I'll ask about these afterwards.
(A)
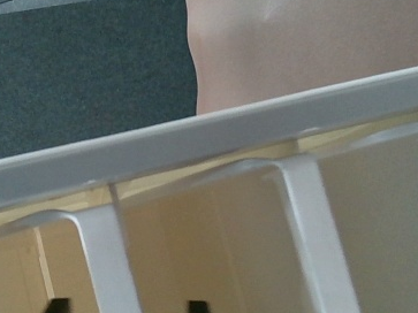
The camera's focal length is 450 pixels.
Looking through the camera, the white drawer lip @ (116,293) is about 13 centimeters away.
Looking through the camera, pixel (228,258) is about 18 centimeters away.
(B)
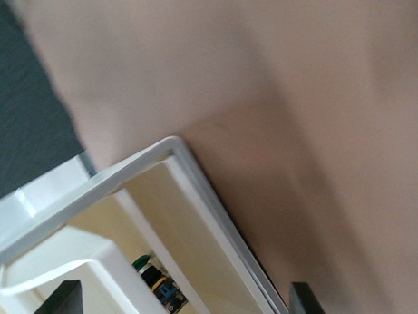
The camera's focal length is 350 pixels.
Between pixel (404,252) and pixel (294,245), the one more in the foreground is pixel (404,252).
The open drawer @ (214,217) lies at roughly 40 centimeters from the camera.
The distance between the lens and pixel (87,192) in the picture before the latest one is 12 centimeters.
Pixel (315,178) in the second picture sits 26 centimeters from the camera.
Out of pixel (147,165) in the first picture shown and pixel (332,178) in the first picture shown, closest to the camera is pixel (147,165) in the first picture shown.
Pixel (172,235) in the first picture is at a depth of 17 centimeters.
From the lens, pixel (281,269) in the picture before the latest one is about 16 centimeters away.
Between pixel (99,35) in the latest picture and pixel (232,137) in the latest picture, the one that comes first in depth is pixel (232,137) in the latest picture.
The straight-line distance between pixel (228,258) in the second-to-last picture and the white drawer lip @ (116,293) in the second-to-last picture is 6 centimeters.
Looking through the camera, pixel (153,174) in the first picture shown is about 13 centimeters away.
